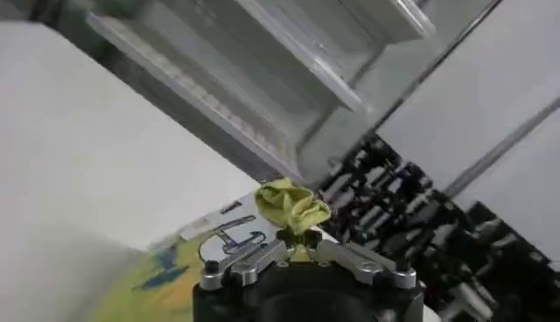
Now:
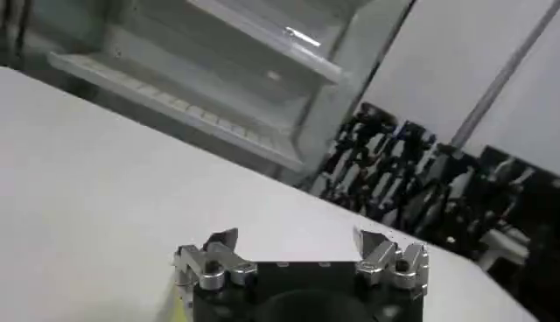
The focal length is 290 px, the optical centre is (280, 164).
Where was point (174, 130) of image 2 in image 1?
[185, 113]
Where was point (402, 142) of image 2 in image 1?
[399, 180]
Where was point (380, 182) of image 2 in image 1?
[369, 212]
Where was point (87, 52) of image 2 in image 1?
[122, 18]
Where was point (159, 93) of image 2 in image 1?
[181, 75]
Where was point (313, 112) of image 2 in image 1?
[323, 130]
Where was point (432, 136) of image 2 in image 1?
[429, 182]
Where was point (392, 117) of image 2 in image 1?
[397, 156]
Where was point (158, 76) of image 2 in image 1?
[184, 57]
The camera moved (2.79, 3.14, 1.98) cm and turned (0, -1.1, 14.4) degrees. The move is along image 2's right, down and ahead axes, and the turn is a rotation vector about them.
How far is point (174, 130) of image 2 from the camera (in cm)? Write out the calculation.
Same point in image 1: (185, 113)
Lens distortion: small
Corrected for the turn = (185, 113) rotated by (0, 1.1, -14.4) degrees = (181, 138)
Disparity in y = 138 - 130 = 8 px, too small to triangulate
Depth by eye ~ 132.9 cm
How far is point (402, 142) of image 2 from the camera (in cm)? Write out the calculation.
Same point in image 1: (399, 180)
Lens distortion: small
Corrected for the turn = (399, 180) rotated by (0, 1.1, -14.4) degrees = (406, 149)
Disparity in y = 149 - 142 = 7 px, too small to triangulate
Depth by eye ~ 140.2 cm
